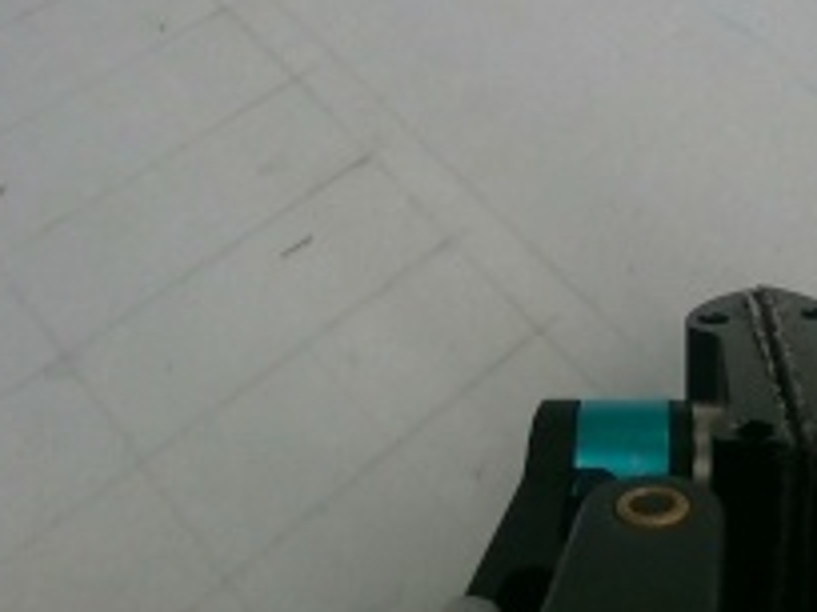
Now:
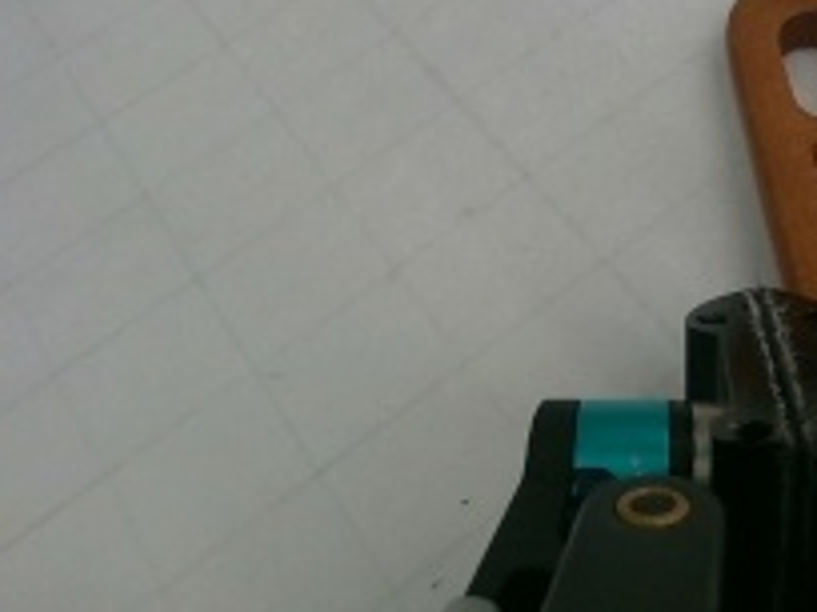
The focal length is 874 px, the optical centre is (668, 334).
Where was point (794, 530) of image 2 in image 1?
on the gripper
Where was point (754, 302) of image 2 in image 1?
on the gripper
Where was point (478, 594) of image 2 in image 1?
on the gripper
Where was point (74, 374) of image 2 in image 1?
out of view
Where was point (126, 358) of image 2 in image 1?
out of view
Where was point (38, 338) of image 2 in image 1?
out of view
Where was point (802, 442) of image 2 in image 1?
on the gripper
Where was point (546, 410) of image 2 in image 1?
on the gripper
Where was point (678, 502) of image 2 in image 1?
on the gripper
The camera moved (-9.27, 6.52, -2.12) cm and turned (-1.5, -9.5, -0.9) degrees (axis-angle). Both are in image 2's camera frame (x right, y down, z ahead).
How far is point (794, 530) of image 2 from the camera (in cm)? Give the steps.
In image 1: it moves with the camera, so can't triangulate
Estimated depth ≈ 7.6 cm
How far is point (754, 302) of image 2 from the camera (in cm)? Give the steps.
In image 1: it moves with the camera, so can't triangulate
Estimated depth ≈ 9.4 cm
